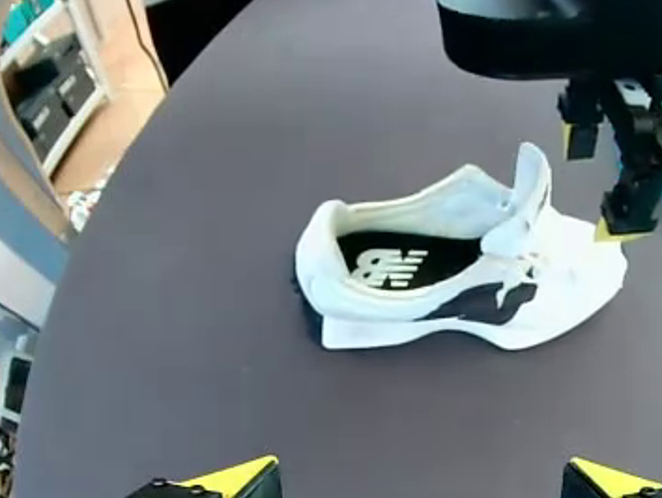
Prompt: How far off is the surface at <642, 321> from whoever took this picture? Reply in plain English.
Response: The depth is 30.3cm.

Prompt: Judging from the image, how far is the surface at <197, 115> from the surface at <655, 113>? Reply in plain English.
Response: It's about 50.2cm.

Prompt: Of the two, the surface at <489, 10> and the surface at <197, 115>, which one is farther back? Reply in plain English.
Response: My answer is the surface at <197, 115>.

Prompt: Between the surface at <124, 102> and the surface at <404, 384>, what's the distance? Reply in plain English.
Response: Approximately 216.1cm.

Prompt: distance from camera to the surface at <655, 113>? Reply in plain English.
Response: I'd estimate 11.5cm.

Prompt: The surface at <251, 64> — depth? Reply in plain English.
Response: I'd estimate 54.1cm.

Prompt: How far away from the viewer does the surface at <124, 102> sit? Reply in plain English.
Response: Roughly 183.0cm.

